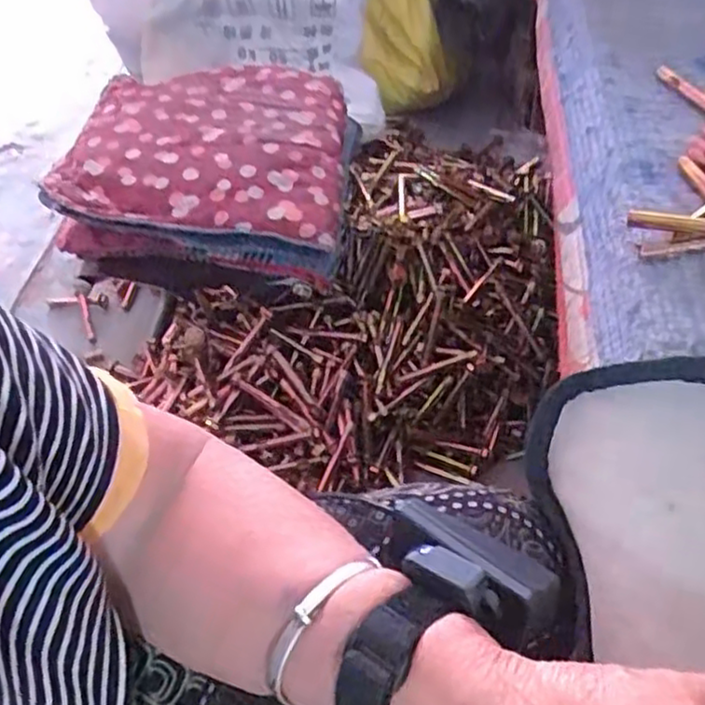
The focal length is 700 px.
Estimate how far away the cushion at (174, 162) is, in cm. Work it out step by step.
Edge pixels: (40, 182), (346, 182)
Real size ≈ 38.0 cm
Size in pixels = 346 - 40 = 306 px
Distance from the camera = focal length × real size / size in pixels = 700 × 38.0 / 306 = 86.9 cm
